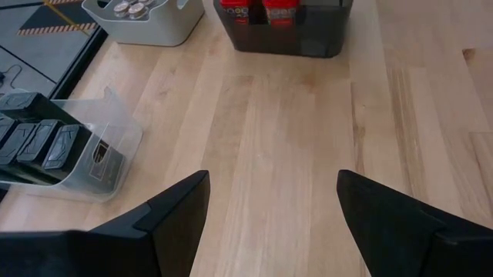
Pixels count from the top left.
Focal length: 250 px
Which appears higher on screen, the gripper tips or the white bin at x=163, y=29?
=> the white bin at x=163, y=29
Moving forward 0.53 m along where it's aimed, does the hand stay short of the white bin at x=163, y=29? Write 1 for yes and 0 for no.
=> 0
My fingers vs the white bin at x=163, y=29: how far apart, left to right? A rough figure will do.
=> 6 in to the left
